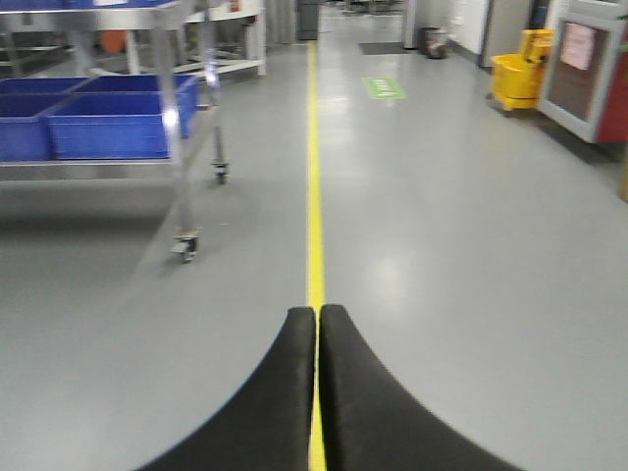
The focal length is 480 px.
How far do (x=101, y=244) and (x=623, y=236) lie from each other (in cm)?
210.8

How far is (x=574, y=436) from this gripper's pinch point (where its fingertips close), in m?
1.33

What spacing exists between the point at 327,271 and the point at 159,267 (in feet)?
2.01

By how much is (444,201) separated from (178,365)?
4.555ft

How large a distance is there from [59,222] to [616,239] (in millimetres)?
2339

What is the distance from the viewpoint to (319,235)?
1975 mm

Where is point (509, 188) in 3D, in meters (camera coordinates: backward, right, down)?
(-2.351, 0.945, -0.152)

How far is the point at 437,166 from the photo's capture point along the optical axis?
2617 mm

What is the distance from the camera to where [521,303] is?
5.191 feet

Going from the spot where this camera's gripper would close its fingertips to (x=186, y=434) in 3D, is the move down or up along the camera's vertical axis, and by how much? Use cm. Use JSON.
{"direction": "down", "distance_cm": 49.4}

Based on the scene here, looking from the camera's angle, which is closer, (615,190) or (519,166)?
(615,190)

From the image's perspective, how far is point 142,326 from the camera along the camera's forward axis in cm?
155.0

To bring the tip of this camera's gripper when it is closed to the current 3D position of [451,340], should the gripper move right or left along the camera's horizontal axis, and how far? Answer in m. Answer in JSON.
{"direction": "right", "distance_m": 0.405}

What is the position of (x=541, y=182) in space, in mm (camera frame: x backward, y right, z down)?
(-2434, 1133, -192)

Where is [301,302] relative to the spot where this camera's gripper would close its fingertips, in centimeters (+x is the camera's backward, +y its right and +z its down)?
(-145.8, -3.7, 23.8)

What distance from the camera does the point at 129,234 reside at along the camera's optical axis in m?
2.07

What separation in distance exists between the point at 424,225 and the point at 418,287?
1.455ft

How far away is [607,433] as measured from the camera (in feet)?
3.89

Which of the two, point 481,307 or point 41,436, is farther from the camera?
point 481,307

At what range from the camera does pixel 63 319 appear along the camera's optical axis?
158.6 centimetres

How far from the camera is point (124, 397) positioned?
4.258 ft

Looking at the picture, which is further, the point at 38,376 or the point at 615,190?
the point at 615,190

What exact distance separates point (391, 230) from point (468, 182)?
655 mm

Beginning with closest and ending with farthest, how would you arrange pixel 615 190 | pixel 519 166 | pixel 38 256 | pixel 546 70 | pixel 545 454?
pixel 545 454
pixel 38 256
pixel 615 190
pixel 519 166
pixel 546 70

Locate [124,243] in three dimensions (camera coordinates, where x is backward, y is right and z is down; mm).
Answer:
(-2004, -775, 96)

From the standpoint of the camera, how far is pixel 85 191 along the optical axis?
8.033 ft

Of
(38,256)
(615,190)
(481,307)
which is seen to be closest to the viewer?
(481,307)
